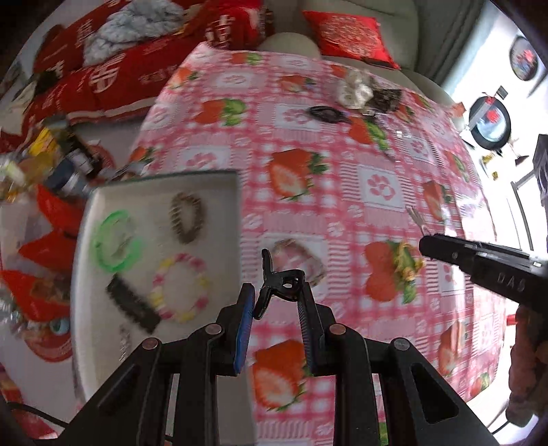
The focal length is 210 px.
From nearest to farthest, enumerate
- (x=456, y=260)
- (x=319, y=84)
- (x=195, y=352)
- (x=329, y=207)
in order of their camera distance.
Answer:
(x=195, y=352), (x=456, y=260), (x=329, y=207), (x=319, y=84)

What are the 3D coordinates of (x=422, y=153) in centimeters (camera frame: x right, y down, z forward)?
(28.9, -15.9, 32.2)

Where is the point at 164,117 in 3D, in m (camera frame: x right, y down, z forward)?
(-0.199, -0.207, 0.295)

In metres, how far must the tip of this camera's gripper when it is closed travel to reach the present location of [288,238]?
0.111

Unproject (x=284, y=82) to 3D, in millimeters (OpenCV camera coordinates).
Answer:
(17, -311, 353)

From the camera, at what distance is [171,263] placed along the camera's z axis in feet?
0.674

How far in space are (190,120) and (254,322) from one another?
0.314 metres

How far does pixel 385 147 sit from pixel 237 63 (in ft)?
1.258

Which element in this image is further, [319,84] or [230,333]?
[319,84]

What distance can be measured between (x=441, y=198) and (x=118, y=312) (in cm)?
50.9

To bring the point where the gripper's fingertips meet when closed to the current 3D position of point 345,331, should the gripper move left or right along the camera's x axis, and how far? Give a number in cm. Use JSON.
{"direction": "right", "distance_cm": 2.8}

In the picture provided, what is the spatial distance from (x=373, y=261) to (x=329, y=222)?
0.236ft

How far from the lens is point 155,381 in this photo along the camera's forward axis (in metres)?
0.048

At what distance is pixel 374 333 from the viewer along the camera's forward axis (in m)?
0.206

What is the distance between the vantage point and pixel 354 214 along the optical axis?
0.255 m

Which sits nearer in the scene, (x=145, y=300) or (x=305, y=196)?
(x=145, y=300)

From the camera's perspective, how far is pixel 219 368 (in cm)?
6.4

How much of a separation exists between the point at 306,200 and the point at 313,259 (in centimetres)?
7.3

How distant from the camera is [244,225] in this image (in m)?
0.237

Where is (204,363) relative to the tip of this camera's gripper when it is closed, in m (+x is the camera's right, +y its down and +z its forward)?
(-0.023, 0.007, -0.073)

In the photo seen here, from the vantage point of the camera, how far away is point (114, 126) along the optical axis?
92.5 cm

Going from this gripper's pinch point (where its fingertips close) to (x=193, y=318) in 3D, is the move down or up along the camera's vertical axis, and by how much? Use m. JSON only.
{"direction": "down", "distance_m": 0.050}

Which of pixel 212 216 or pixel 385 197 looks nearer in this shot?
pixel 212 216

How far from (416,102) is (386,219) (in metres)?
0.448

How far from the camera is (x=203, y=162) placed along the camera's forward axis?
0.263 metres

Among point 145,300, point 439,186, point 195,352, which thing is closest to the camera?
point 195,352

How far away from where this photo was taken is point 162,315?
0.185 meters
